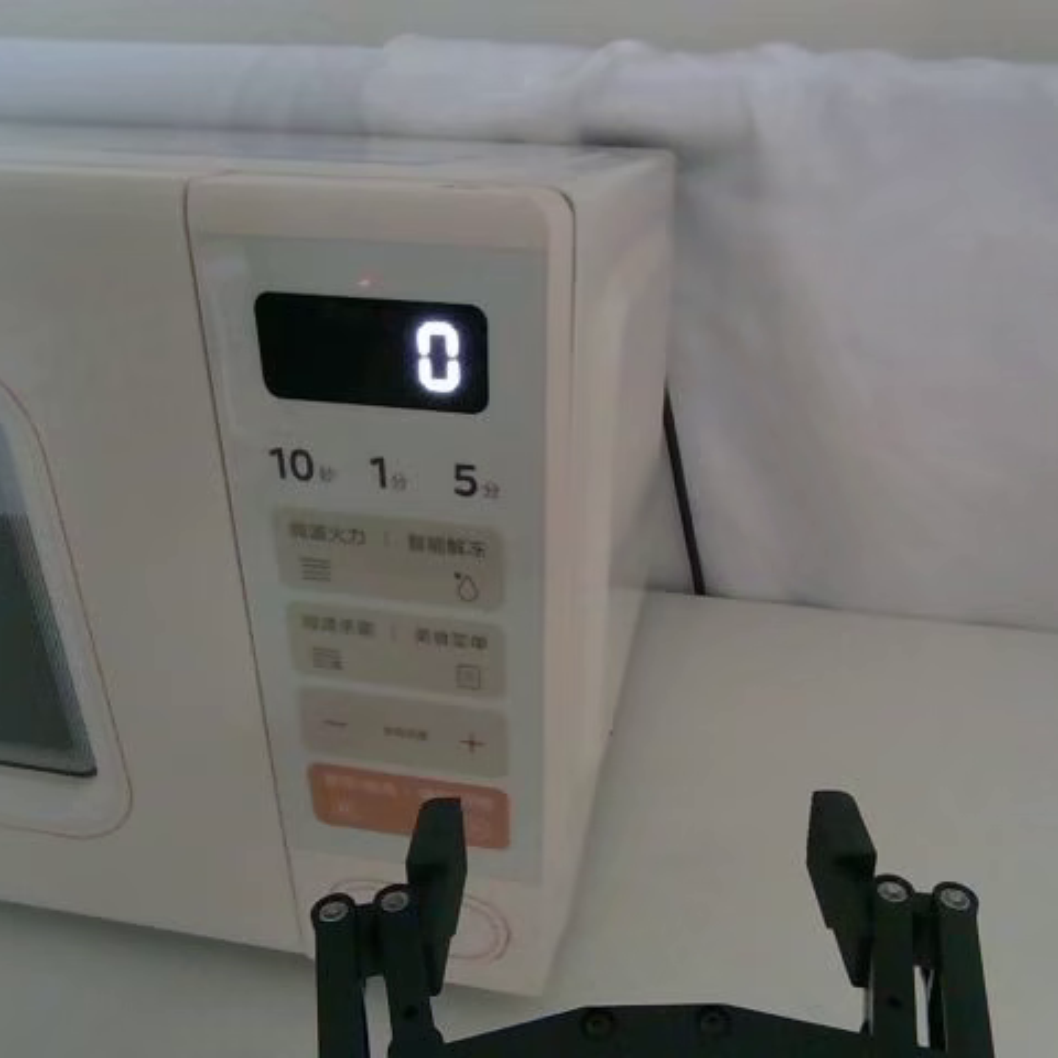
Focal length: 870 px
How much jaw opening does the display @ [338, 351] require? ~2.3 cm
